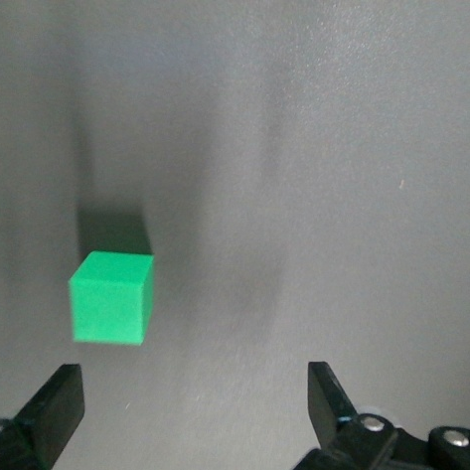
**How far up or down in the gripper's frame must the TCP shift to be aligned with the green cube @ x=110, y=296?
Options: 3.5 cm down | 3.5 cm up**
3.5 cm up

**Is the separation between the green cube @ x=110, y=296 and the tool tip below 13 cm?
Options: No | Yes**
Yes

